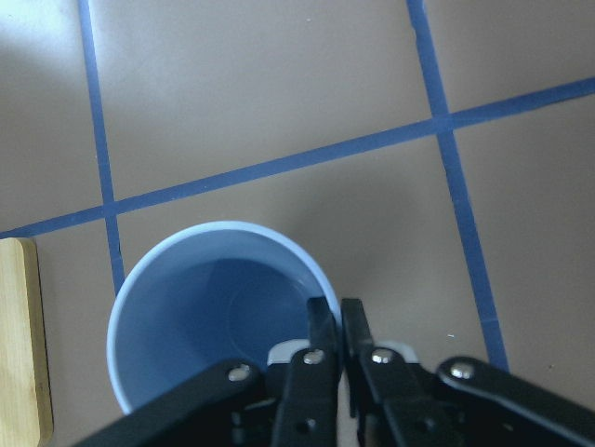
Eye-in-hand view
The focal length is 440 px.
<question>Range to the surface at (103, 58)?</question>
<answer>32.4 cm</answer>
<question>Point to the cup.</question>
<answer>(200, 307)</answer>
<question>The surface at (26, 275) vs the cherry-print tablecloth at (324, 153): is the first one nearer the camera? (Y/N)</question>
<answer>This photo doesn't show any cherry-print tablecloth.</answer>
